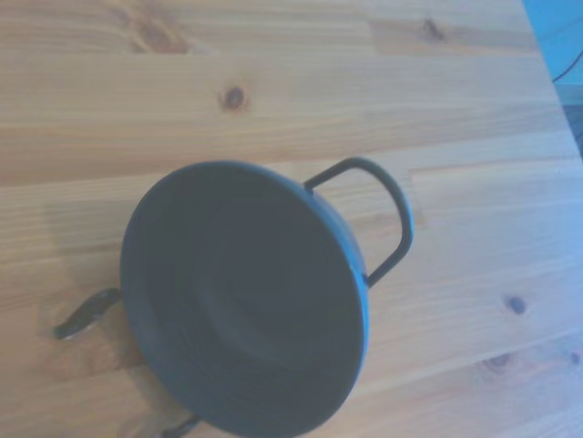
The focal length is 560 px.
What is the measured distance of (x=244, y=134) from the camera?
367 mm

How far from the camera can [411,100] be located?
432 mm

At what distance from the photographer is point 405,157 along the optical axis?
411mm

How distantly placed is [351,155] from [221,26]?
126mm

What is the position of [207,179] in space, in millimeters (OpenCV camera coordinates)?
(-38, -20, 258)

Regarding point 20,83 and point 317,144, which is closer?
point 20,83

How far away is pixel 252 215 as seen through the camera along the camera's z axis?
11.39 inches

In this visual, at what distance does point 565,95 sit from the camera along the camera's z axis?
1.255m

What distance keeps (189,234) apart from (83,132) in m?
0.094

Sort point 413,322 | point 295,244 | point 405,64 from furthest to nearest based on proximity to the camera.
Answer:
point 405,64
point 413,322
point 295,244

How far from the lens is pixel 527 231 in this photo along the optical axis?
17.01 inches

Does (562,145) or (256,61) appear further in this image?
(562,145)

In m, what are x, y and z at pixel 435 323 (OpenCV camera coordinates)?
(0.097, 0.068, 0.374)

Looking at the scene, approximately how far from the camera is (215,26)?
38.7 cm

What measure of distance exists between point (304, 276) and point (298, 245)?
1.8 centimetres

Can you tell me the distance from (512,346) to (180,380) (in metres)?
0.234

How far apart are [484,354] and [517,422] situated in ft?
0.157

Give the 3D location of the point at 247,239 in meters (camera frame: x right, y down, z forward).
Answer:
(-0.023, 0.010, 0.302)

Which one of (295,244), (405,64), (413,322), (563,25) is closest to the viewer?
(295,244)

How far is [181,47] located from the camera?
14.62 inches

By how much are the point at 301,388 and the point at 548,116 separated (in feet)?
1.129

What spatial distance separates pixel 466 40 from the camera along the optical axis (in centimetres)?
47.8
